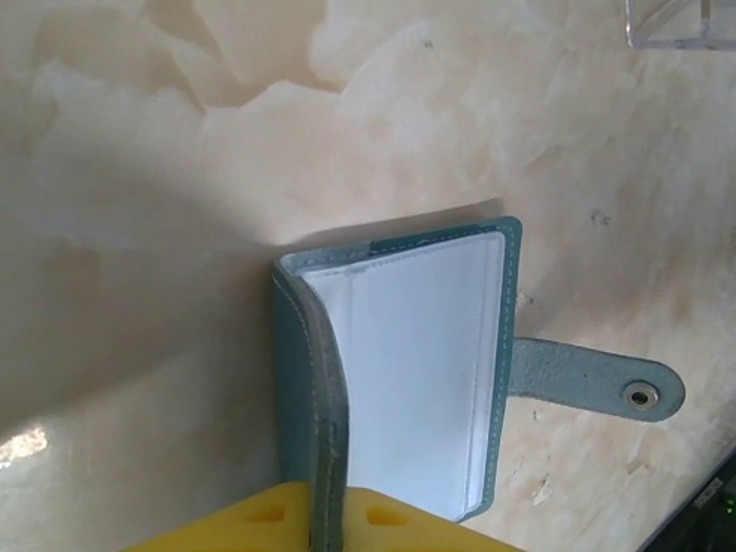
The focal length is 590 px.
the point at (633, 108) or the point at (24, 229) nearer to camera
point at (24, 229)
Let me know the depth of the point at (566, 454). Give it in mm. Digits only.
257
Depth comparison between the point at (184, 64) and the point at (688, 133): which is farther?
point at (688, 133)
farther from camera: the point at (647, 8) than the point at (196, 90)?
yes
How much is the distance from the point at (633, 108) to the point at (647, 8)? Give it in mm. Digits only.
34
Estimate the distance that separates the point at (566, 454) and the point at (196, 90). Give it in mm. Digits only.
220
